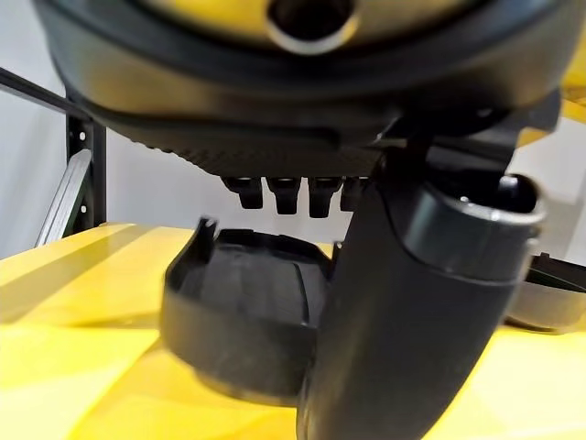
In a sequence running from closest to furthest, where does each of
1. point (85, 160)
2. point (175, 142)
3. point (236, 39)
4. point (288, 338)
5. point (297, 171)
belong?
point (236, 39) → point (175, 142) → point (297, 171) → point (288, 338) → point (85, 160)

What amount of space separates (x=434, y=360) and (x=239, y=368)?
0.092m

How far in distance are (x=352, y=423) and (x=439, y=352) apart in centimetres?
3.5

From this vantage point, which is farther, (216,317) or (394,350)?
(216,317)

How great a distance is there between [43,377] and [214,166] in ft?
0.478

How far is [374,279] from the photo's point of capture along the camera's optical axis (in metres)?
0.070

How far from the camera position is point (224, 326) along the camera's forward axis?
0.426 ft

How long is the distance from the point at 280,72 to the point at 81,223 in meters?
0.607

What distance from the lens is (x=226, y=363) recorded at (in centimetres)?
13.2

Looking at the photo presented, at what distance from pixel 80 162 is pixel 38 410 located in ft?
1.654

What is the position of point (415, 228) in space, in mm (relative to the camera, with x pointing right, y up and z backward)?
(24, 1, -61)

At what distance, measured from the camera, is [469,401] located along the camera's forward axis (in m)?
0.165

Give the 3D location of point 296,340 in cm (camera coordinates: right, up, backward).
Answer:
(-0.4, -4.6, -12.2)

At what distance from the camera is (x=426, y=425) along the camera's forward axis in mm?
77

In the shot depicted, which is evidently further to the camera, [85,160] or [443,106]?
[85,160]

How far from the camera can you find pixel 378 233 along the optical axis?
0.068 metres

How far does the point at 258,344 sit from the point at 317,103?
0.107 m

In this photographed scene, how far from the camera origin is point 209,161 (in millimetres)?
83

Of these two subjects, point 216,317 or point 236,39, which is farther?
point 216,317

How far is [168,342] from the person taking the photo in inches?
5.95

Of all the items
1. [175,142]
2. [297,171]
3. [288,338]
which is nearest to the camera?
[175,142]

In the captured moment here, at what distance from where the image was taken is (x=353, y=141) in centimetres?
6.1

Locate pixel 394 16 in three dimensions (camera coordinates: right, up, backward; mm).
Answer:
(13, 32, -40)
